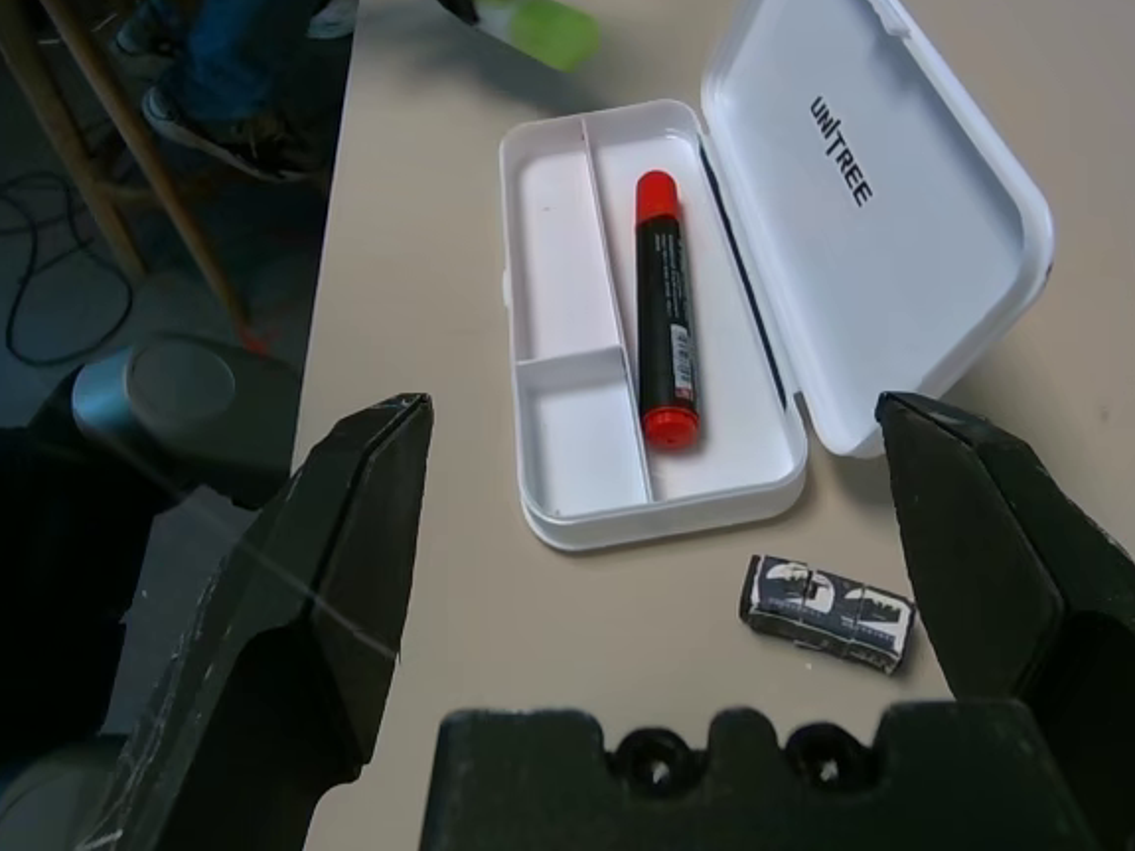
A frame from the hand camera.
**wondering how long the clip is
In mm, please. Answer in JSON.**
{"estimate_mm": 39}

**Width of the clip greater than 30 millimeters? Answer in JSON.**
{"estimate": false}

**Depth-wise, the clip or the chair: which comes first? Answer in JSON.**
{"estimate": "clip"}

